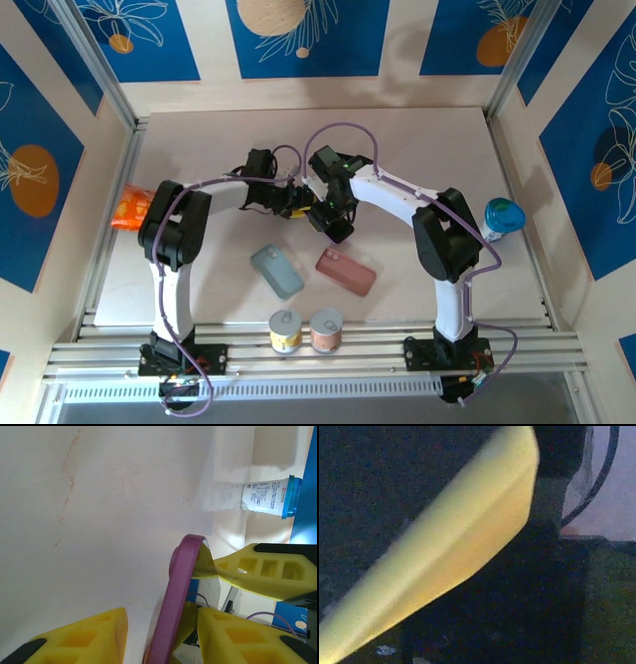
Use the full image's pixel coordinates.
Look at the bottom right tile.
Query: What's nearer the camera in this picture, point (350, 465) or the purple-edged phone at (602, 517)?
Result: point (350, 465)
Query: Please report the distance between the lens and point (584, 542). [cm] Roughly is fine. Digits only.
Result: 8
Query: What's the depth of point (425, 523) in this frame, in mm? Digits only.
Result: 34
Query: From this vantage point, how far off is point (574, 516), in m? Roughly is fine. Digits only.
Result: 0.08
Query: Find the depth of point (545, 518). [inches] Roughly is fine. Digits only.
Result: 3
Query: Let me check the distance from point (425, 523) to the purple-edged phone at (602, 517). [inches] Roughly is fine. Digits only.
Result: 2
